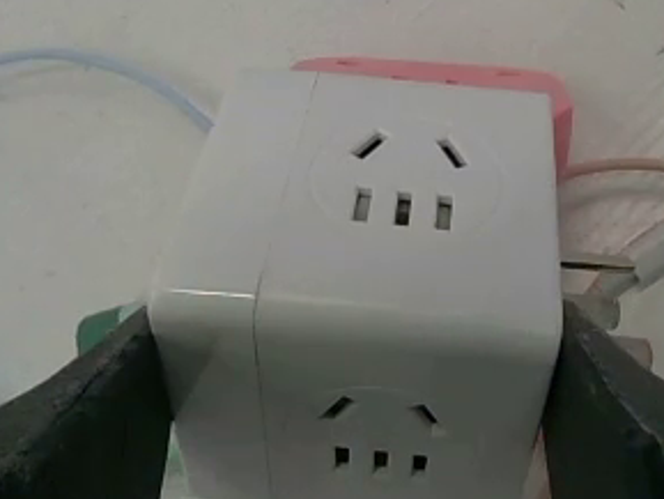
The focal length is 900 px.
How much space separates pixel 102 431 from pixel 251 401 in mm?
31

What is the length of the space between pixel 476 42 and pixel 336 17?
43 mm

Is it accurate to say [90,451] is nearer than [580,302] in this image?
Yes

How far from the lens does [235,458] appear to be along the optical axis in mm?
150

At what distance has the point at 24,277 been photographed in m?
0.269

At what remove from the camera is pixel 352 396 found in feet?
0.442

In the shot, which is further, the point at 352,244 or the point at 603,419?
the point at 352,244

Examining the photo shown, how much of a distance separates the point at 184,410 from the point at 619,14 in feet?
0.530

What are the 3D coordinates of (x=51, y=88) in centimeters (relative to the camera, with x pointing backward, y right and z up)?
(-28.3, -8.6, 5.0)

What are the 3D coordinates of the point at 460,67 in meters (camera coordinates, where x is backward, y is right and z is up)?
(-0.219, 0.032, 0.045)

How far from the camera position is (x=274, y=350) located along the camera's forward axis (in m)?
0.130

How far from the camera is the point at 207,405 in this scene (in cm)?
14.1

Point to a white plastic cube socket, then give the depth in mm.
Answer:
(400,233), 133 mm

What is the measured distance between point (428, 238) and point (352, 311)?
17 mm

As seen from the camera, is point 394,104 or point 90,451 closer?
point 90,451

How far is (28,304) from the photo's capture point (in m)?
0.266

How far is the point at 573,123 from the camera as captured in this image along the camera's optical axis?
23.0cm

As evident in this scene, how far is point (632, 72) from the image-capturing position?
229mm
